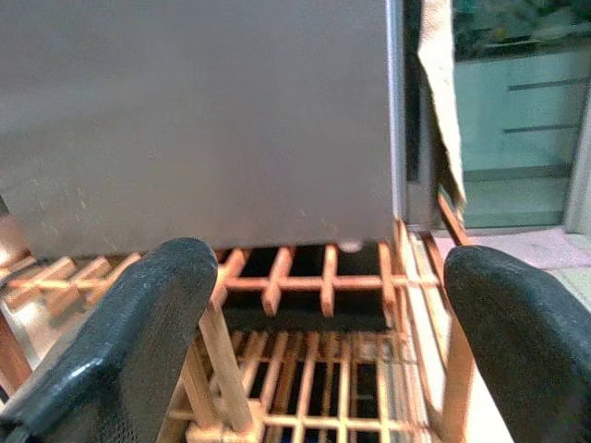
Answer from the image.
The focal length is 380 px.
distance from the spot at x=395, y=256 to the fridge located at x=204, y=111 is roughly 22cm
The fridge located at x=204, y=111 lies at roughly 33cm from the camera.
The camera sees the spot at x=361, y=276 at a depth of 38cm.
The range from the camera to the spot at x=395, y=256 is 37cm.
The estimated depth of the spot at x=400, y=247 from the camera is 37cm.
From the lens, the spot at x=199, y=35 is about 30cm away.
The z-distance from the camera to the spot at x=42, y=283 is 42cm.
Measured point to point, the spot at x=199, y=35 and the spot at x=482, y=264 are 30cm apart.
